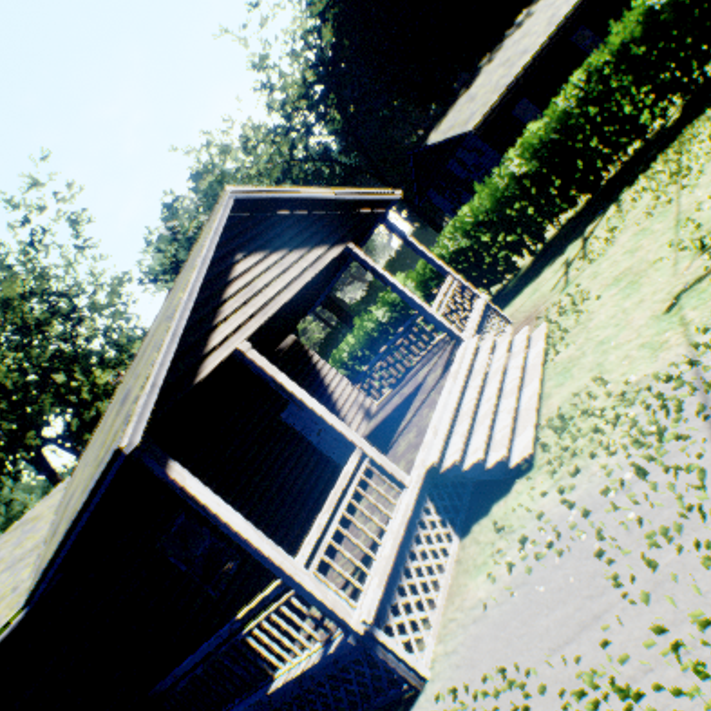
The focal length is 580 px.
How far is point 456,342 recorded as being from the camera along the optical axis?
43.6 feet

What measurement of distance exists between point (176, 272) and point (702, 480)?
5974 centimetres

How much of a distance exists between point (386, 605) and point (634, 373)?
4.45 metres

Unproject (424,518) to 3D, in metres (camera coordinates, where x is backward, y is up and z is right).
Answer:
(-8.99, -2.41, 1.01)

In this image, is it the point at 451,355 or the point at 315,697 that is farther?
the point at 451,355

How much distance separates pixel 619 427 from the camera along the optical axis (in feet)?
24.1

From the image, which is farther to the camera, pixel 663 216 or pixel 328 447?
pixel 328 447

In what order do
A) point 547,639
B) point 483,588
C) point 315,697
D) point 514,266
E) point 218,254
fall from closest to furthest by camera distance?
1. point 547,639
2. point 483,588
3. point 315,697
4. point 218,254
5. point 514,266

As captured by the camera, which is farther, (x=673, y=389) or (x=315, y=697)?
(x=315, y=697)

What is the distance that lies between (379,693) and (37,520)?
9.94m

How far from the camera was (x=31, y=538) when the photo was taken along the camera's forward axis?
40.3 ft

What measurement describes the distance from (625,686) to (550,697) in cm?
90

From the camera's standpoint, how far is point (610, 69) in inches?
593

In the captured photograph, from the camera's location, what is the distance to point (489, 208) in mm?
17960

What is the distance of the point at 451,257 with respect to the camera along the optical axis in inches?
750

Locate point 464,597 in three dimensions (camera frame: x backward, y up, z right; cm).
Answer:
(-781, -309, 138)

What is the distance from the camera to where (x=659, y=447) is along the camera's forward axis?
6.35 metres

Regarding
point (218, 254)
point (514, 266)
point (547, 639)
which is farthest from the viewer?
point (514, 266)

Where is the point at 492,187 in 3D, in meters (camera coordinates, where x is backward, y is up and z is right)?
(-17.60, 5.23, 4.18)

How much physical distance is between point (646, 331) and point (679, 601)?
456cm

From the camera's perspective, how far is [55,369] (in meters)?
43.0

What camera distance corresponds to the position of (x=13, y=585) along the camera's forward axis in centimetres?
979

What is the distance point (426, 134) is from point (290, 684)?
29.6 metres
